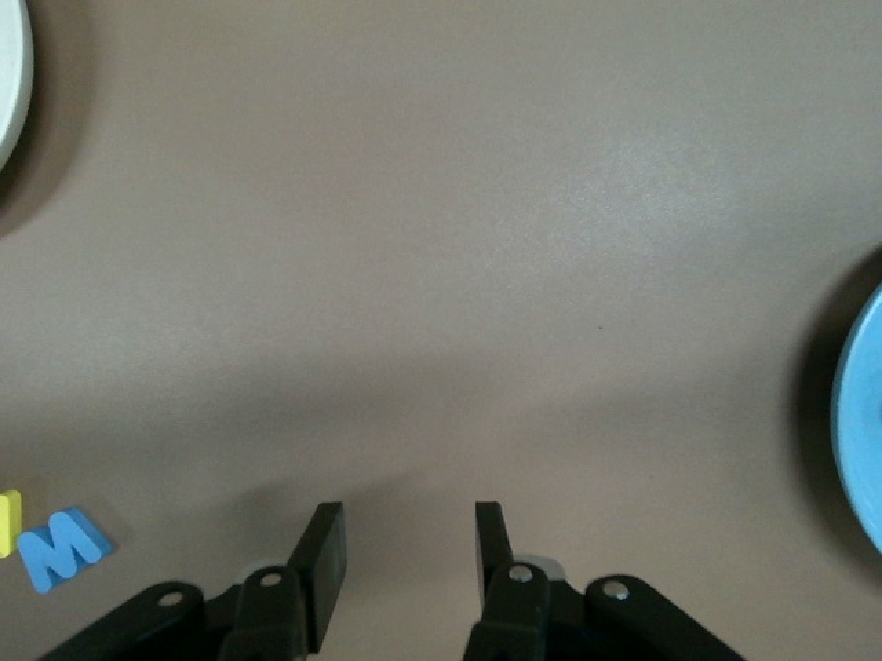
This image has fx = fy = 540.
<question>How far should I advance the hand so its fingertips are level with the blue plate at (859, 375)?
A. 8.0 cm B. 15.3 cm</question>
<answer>A. 8.0 cm</answer>
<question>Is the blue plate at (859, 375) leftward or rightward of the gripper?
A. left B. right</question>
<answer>B. right</answer>
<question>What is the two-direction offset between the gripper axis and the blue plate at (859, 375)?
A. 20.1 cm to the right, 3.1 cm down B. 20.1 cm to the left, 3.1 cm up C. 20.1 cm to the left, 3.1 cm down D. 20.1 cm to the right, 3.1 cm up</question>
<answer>D. 20.1 cm to the right, 3.1 cm up</answer>
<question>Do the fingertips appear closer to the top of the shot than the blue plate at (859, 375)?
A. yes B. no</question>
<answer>B. no</answer>
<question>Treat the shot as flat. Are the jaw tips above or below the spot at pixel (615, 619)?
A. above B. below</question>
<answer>A. above</answer>
